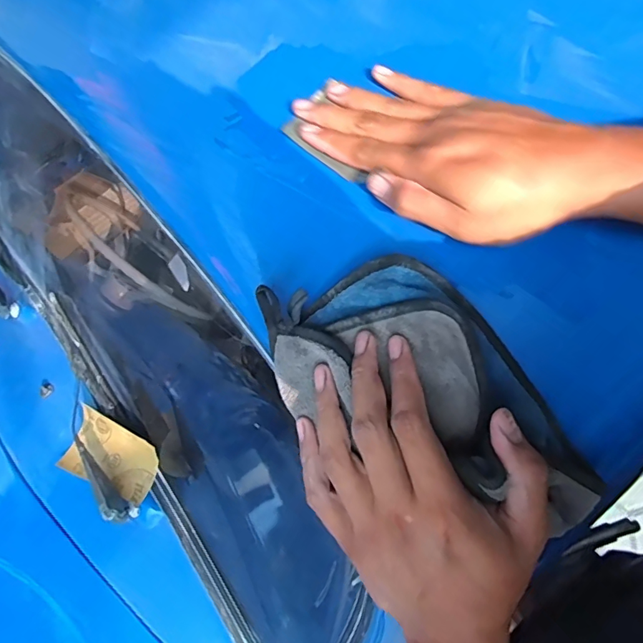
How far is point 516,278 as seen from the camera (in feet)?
1.087

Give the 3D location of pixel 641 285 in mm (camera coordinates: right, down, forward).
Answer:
(240, -27, 344)

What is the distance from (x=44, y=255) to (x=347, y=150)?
2.187 ft

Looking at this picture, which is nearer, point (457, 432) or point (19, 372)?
point (457, 432)

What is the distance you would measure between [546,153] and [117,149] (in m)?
0.384

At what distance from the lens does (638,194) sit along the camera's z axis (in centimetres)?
28.2

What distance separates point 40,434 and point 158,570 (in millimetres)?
289

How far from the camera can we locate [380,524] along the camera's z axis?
0.280 metres

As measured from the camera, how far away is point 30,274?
756mm

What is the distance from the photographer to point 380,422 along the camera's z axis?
0.933 ft

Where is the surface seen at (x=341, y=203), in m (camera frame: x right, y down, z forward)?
(0.015, -0.093, 0.353)

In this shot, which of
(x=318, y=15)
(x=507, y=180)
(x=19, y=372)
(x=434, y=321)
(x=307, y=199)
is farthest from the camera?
(x=19, y=372)

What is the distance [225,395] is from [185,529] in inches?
17.71

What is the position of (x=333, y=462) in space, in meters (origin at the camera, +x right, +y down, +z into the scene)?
(0.007, 0.090, 0.293)

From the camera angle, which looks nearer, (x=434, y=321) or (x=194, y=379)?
(x=434, y=321)

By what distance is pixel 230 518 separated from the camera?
0.727 metres

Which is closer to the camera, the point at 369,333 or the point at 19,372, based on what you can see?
the point at 369,333

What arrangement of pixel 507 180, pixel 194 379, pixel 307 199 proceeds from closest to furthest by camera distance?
pixel 507 180 → pixel 307 199 → pixel 194 379

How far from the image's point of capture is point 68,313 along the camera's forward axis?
0.689 metres

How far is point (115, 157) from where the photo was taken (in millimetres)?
445

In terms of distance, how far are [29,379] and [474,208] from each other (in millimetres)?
780

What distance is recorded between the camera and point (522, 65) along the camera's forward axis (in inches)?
14.57

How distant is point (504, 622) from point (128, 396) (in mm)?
525
